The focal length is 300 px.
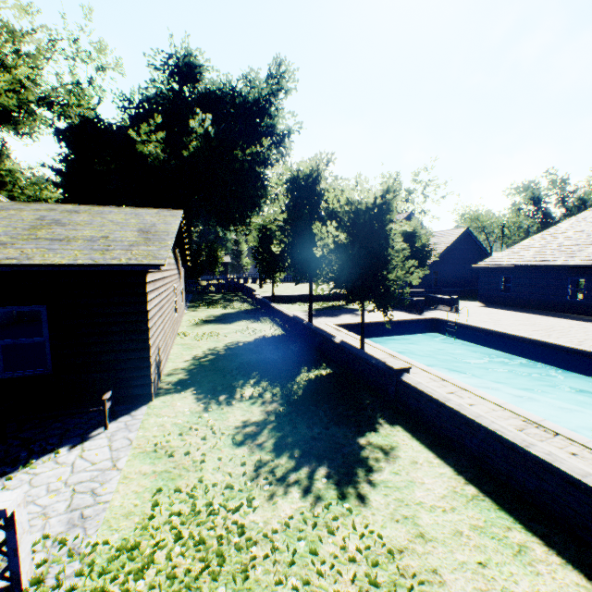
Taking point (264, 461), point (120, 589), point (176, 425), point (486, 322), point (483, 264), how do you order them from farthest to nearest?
1. point (483, 264)
2. point (486, 322)
3. point (176, 425)
4. point (264, 461)
5. point (120, 589)

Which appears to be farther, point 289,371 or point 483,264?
point 483,264

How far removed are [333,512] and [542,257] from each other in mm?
26775

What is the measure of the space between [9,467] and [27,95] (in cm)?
3329

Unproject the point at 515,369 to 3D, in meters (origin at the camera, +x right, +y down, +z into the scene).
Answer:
(10.87, 3.64, 14.64)

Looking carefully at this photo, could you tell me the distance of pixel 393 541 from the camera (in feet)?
12.2

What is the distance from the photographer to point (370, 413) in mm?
6906

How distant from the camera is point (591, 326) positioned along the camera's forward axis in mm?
16688

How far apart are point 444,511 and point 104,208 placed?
13339mm

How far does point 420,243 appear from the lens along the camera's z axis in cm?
2645

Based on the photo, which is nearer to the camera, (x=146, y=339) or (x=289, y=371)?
(x=146, y=339)

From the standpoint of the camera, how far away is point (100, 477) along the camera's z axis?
15.9 ft

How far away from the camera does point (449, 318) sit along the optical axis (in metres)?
19.2

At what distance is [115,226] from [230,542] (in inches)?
328

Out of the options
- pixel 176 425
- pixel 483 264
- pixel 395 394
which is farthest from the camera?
pixel 483 264

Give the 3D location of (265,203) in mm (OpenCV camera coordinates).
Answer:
(-4508, -13524, 43062)

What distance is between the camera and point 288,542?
3.71m

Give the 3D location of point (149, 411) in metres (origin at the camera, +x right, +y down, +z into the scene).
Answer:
(-3.50, 2.75, 7.07)

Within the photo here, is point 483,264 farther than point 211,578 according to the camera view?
Yes

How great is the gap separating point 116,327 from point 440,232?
39.4m

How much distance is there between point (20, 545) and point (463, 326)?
19253 mm

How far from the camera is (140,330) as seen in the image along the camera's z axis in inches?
288

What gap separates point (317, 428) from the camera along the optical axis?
6.29m
